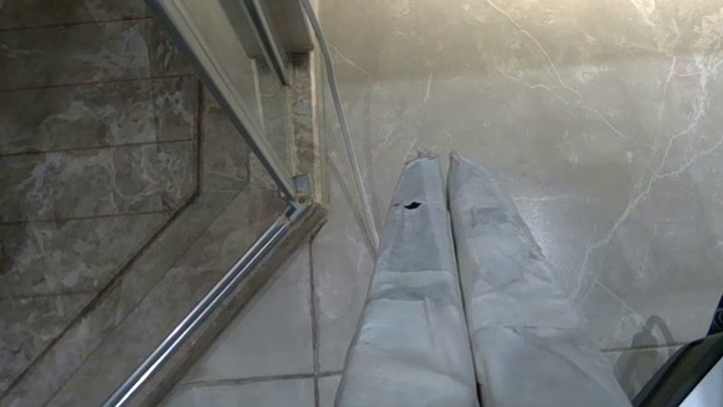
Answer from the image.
**Question:** From this vantage point, how far off is point column 434, row 116?
**Answer:** ~65.4 cm.

**Question:** I'd like the distance from the camera to point column 685, row 119.
**Answer:** ~64.6 cm.

**Question:** Out of point column 76, row 86 and point column 98, row 369, which is closer in?
**Answer:** Point column 98, row 369.

